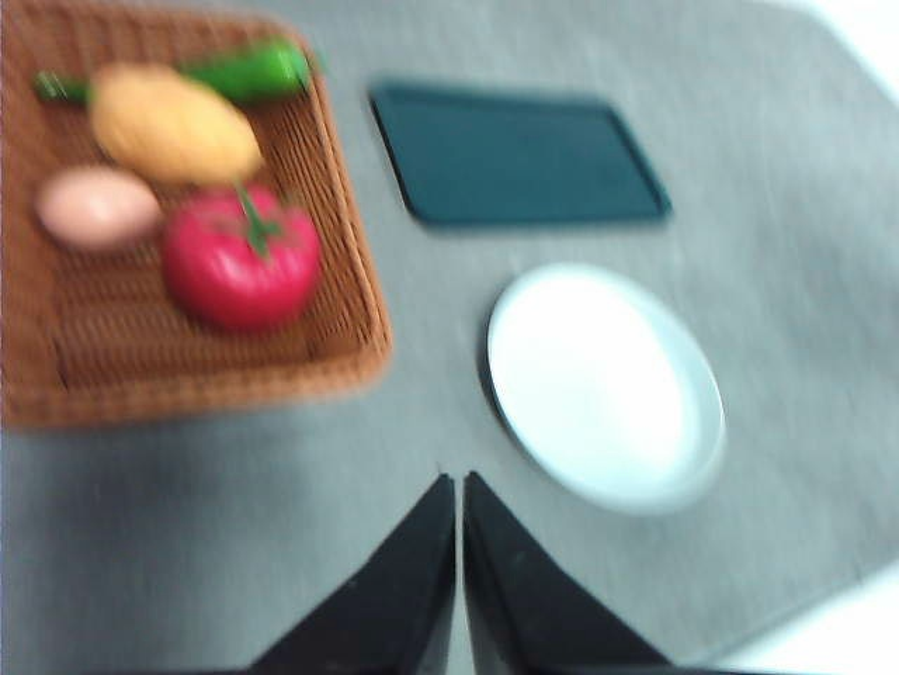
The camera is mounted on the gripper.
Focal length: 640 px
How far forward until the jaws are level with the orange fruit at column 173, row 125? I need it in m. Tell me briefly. The orange fruit at column 173, row 125: 0.281 meters.
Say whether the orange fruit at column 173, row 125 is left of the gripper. yes
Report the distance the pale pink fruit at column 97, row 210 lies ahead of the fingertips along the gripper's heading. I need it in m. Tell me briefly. 0.243 meters from the fingertips.
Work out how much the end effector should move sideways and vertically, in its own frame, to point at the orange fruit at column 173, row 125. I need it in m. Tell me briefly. You'd move 0.165 meters left and 0.056 meters up.
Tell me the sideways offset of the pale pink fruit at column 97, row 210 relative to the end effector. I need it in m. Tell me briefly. Just about 0.197 meters left.
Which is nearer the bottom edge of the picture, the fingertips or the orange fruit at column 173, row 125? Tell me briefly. The fingertips are closer to the bottom edge than the orange fruit at column 173, row 125.
